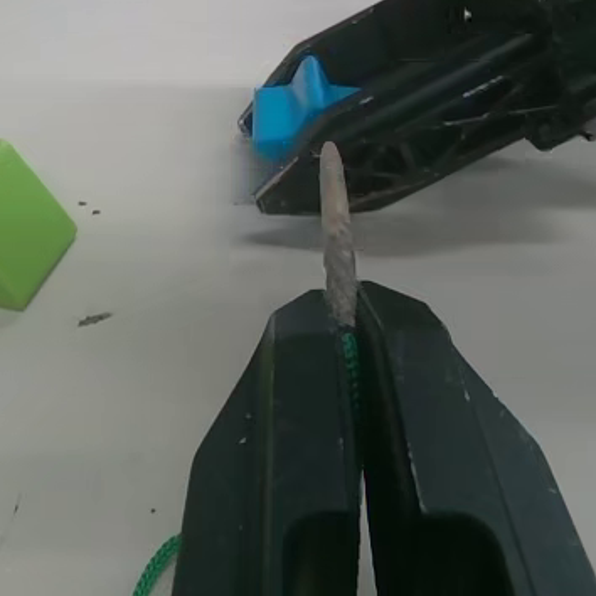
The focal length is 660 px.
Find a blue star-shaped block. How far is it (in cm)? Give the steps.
Position in the image: (285, 110)
Endpoints: (253, 139), (323, 74)
Span in pixels = √((323 − 253)² + (139 − 74)²) = 96 px
True span ≈ 2.6 cm
Depth = focal length × true span ÷ span in pixels = 660 × 2.6 ÷ 96 = 17.9 cm
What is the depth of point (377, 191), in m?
0.159
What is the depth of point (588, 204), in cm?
18.6
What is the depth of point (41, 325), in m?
0.153
